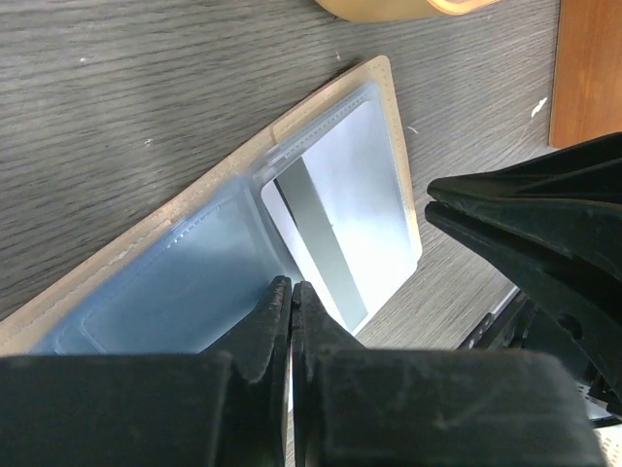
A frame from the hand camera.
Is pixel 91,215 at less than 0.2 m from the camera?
yes
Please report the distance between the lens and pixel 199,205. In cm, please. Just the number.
12.0
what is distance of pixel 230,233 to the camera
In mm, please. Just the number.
129
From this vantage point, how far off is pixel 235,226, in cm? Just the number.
12.9
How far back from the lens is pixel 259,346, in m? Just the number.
0.082
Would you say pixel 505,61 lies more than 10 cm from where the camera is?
yes
